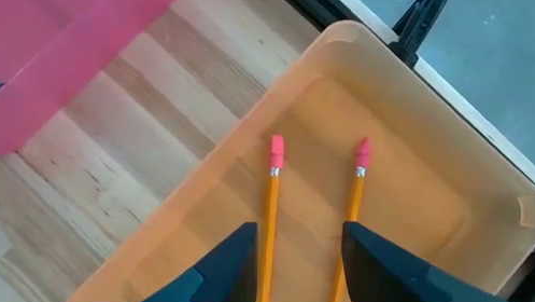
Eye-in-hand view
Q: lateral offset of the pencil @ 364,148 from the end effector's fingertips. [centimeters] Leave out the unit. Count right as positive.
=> 6.0
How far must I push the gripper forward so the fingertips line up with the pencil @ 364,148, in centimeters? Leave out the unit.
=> 16.3
